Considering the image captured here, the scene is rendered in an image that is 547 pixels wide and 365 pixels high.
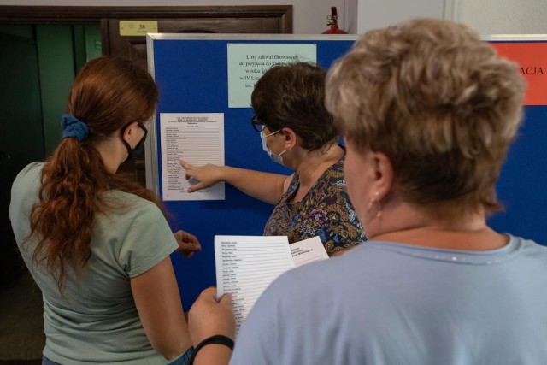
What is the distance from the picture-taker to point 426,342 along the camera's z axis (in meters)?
0.51

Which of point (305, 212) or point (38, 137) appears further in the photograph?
point (38, 137)

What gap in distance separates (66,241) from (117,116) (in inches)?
11.6

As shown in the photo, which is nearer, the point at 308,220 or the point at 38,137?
the point at 308,220

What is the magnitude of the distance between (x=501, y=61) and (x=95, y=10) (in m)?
3.06

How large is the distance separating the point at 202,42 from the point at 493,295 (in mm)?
1416

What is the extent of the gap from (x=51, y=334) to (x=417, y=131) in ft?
3.39

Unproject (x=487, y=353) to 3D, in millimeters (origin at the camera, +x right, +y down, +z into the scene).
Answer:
(240, 191, 521)

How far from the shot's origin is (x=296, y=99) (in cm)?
125

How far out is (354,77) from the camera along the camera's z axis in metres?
0.55

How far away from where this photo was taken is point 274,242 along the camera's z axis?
1.05 m

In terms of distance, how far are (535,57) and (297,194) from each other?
1098mm

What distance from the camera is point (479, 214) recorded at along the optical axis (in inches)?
22.5

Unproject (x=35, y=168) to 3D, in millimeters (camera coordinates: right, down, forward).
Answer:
(-552, -32, 1079)

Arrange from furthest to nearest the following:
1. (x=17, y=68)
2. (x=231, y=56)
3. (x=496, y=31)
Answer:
1. (x=17, y=68)
2. (x=496, y=31)
3. (x=231, y=56)

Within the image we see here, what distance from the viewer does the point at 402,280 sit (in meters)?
0.51

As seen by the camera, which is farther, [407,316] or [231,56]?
[231,56]

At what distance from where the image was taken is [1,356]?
290 cm

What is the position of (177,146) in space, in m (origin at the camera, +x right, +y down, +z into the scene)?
(-0.36, -0.13, 1.73)

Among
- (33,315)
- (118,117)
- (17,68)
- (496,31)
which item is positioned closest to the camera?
(118,117)

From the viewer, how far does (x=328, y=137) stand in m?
1.25

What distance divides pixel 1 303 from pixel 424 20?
4002 mm

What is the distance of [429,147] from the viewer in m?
0.51
